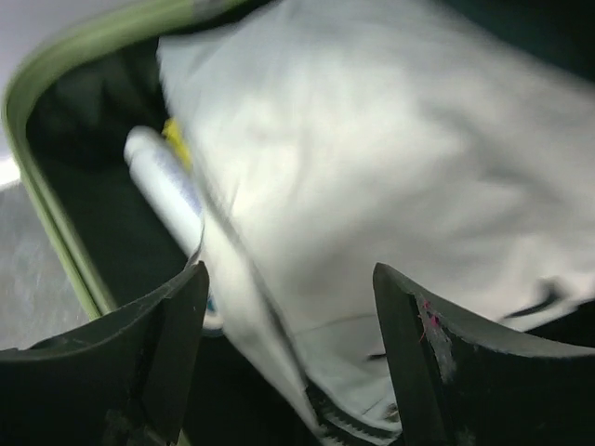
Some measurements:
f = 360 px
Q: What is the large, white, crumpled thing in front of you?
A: It is a piece of white cloth, possibly a garment.
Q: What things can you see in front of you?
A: I can see a large white cloth, a white tube-like item, a bit of something yellow, a dark container with a green rim, and my two black gripper fingers.
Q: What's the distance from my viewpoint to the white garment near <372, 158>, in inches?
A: 8.2 in
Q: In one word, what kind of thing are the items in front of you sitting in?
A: Container
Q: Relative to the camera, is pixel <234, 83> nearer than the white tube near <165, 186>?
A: yep
